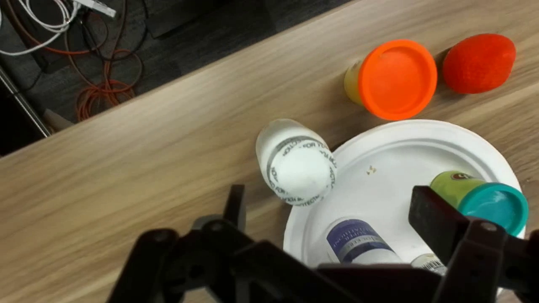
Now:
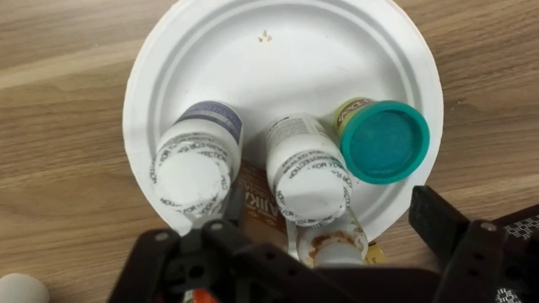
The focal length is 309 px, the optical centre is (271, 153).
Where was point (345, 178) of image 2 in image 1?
hidden
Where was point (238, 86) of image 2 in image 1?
[355, 209]
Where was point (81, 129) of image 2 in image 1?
hidden
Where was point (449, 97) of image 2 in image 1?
[520, 178]
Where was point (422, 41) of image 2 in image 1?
[495, 151]
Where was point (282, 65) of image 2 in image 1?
[386, 186]
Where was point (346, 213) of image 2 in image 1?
hidden
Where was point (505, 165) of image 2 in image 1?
out of view
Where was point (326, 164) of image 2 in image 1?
hidden
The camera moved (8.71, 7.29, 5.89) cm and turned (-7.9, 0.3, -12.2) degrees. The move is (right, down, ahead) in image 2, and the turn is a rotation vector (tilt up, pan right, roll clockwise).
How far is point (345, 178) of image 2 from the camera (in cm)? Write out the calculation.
Same point in image 1: hidden, so can't triangulate
Depth ≈ 15.4 cm
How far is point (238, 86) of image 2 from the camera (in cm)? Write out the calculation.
Same point in image 1: (355, 209)
Lens distortion: small
Without the rotation = (355, 209) rotated by (7.9, -0.3, 12.2) degrees = (343, 182)
Disparity in x = 343 − 238 = 105 px
Pixels from centre = 343 − 271 = 72 px
Depth = (focal length × move right − pixels from centre × move ahead) ÷ disparity = (309 × 8.71 − 72 × 5.89) ÷ 105 = (2691.39 − 424.08) ÷ 105 = 2267.31 ÷ 105 = 21.6 cm
